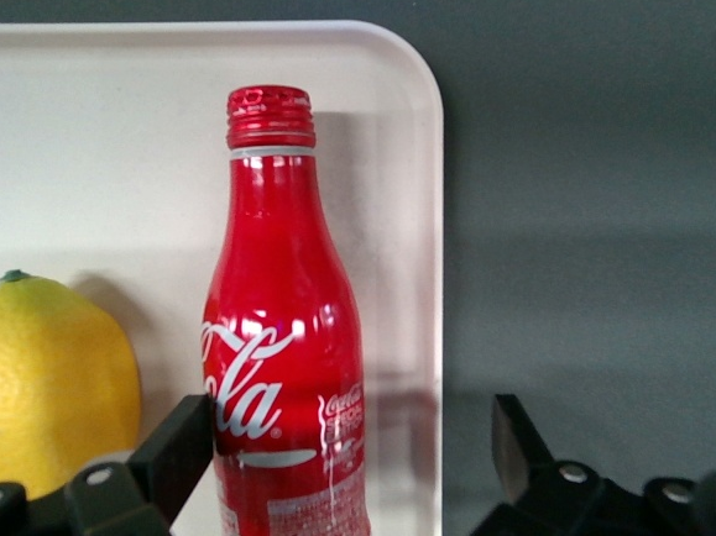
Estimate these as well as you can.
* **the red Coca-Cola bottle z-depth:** 5.2 inches
